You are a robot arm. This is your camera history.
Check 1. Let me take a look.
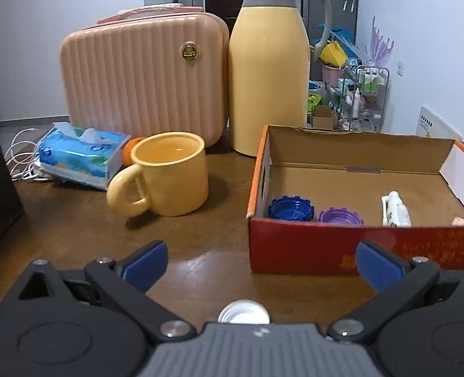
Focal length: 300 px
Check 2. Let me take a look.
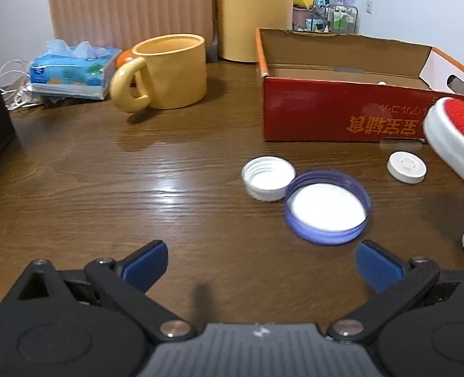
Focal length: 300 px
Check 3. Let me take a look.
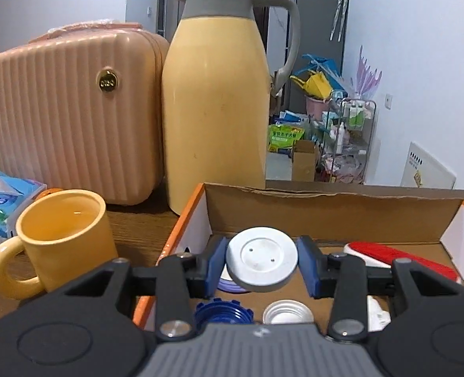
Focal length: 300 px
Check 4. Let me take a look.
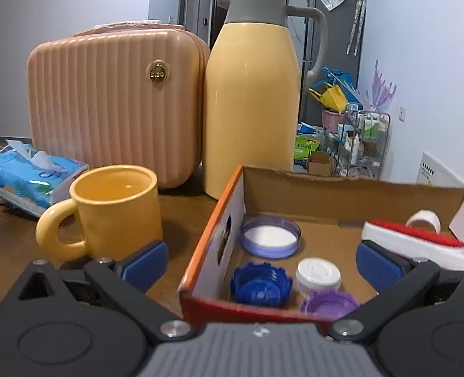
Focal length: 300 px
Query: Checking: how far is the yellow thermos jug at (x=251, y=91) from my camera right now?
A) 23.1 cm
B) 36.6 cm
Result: B) 36.6 cm
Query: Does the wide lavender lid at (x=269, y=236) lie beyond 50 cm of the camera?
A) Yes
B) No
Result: B) No
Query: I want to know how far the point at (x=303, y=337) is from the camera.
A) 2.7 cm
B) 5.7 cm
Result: B) 5.7 cm
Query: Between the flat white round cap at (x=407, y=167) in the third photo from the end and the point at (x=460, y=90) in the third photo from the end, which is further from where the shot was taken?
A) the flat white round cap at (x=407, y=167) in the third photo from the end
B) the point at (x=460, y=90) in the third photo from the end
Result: B) the point at (x=460, y=90) in the third photo from the end
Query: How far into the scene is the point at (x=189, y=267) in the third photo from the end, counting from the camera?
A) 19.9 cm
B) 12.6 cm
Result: A) 19.9 cm
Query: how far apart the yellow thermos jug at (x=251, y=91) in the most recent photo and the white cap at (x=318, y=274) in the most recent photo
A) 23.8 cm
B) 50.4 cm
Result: A) 23.8 cm
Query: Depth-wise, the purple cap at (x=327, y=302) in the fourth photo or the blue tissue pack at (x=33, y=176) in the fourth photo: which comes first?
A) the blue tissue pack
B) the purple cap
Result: B) the purple cap
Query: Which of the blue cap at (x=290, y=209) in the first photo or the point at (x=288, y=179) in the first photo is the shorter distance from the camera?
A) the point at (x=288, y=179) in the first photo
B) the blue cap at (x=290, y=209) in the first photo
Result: B) the blue cap at (x=290, y=209) in the first photo
